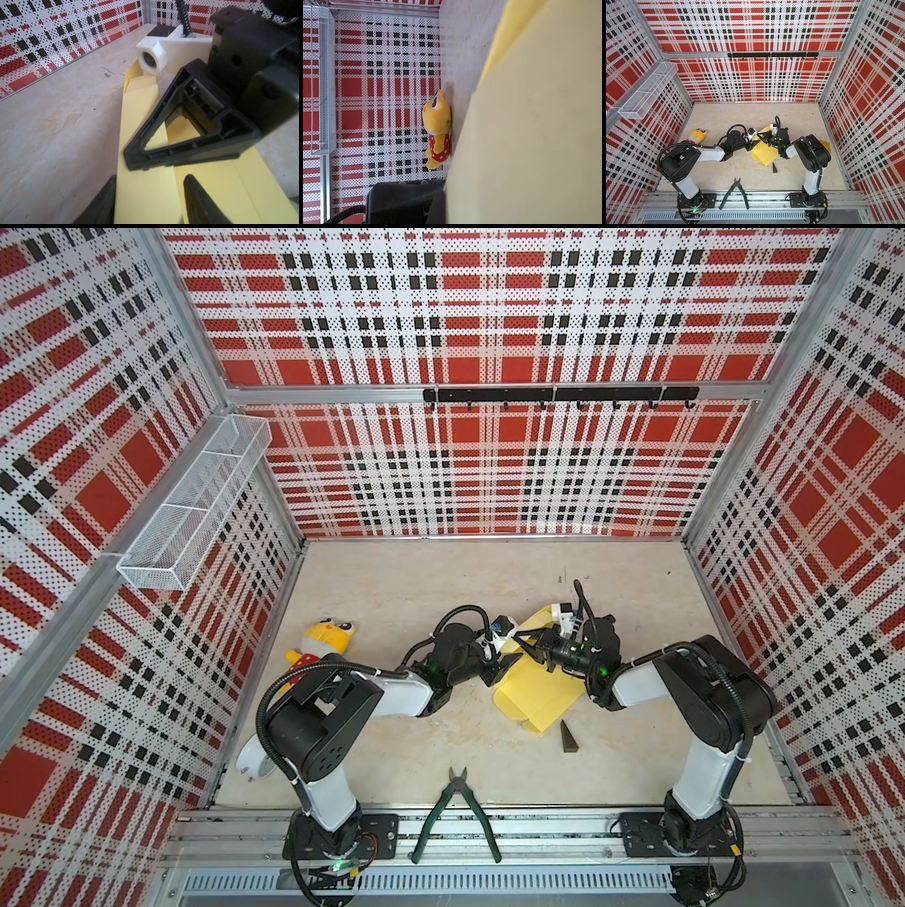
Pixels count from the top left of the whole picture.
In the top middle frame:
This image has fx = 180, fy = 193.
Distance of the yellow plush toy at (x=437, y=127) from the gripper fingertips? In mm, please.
approx 398 mm
